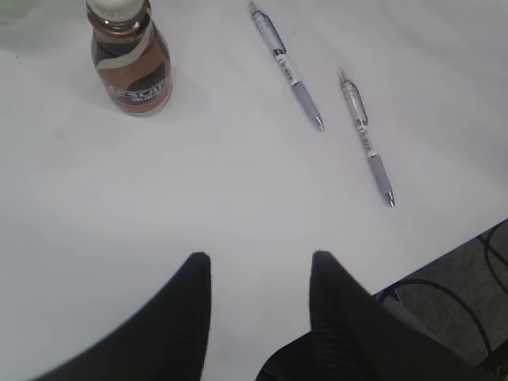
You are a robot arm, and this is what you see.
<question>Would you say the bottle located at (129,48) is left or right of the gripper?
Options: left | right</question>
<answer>left</answer>
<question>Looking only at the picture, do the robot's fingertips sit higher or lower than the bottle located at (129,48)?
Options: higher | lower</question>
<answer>lower</answer>
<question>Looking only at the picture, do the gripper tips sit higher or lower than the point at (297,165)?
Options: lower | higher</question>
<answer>lower</answer>
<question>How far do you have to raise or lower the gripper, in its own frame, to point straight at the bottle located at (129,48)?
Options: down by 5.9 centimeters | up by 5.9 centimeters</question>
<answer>up by 5.9 centimeters</answer>
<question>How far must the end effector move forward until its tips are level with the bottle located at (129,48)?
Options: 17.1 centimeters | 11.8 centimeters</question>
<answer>17.1 centimeters</answer>
